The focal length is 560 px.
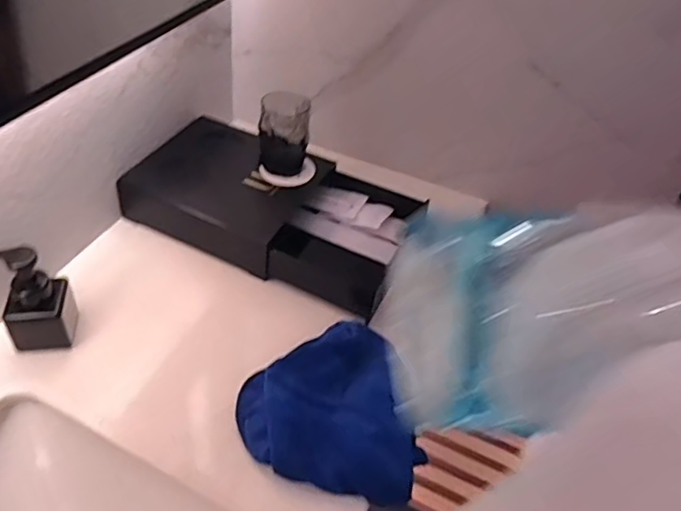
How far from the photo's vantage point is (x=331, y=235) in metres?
0.841

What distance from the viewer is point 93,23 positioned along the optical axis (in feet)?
3.873

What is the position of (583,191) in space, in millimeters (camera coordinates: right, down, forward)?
(373, -100, 908)

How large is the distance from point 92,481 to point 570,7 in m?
0.811

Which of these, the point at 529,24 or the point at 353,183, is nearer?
the point at 529,24

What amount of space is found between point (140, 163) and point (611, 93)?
26.49 inches

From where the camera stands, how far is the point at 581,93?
808 mm

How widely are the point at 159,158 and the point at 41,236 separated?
216mm

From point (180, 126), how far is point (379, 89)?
13.46 inches

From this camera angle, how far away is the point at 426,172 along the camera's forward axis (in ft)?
3.291

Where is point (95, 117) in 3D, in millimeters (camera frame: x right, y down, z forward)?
(-329, -185, 711)

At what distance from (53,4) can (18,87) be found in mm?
216

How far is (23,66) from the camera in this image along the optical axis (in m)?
1.195

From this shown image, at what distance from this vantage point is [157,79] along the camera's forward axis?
0.791 meters

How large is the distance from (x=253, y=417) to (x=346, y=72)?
0.596 meters

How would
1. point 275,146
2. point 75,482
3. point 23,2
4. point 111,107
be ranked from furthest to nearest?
point 23,2, point 275,146, point 111,107, point 75,482

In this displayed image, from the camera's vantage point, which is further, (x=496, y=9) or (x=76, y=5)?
(x=76, y=5)

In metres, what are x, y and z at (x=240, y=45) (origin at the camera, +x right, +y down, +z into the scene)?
(-0.178, -0.373, 0.965)

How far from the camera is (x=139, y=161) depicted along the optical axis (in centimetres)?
83.4

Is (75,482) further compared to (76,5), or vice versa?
(76,5)

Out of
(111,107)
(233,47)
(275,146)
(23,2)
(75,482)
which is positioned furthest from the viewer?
(23,2)

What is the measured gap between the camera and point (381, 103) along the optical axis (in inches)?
37.69

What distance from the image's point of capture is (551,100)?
2.736 ft
